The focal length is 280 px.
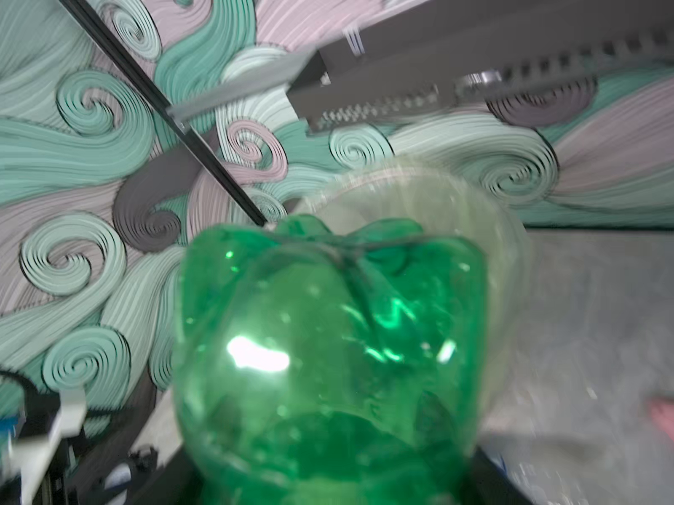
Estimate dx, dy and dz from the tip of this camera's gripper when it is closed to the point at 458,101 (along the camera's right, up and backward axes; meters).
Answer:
(0.125, 0.190, -0.192)

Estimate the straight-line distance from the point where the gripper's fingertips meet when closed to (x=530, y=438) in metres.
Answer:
0.42

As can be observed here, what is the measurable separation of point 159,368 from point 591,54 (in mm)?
941

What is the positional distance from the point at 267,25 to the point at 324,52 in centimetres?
12.5

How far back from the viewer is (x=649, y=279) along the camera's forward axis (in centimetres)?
42.5

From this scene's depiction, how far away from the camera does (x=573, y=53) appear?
0.739 feet

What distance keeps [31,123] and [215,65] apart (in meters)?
0.36

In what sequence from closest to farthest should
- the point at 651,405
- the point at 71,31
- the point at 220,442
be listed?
the point at 220,442, the point at 651,405, the point at 71,31

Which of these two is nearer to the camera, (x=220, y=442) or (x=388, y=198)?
(x=220, y=442)

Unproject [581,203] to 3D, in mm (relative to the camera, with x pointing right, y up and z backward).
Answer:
(413, 78, -498)

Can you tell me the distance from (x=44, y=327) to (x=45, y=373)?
3.42 inches

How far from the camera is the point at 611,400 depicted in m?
0.37

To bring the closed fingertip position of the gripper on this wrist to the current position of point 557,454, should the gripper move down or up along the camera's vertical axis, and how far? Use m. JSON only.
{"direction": "down", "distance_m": 0.183}

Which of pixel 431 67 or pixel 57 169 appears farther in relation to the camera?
pixel 57 169

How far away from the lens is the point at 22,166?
0.50 m

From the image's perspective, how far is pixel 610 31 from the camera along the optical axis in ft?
0.68

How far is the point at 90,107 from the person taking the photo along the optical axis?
0.58m

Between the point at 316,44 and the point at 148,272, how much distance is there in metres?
0.62

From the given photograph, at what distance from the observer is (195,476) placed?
6.6cm

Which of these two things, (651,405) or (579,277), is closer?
(651,405)

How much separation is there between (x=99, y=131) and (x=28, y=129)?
0.11 m

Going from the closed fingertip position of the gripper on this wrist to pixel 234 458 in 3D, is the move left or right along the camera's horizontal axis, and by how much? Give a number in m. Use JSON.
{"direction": "left", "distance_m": 0.017}

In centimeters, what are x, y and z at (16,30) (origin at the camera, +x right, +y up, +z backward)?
(-57.7, 37.3, -48.4)

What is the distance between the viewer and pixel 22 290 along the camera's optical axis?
516 millimetres

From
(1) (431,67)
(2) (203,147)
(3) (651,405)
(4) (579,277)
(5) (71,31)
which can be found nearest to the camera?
(1) (431,67)

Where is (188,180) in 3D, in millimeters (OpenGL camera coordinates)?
(-408, 185, -764)

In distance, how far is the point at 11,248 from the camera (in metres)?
0.50
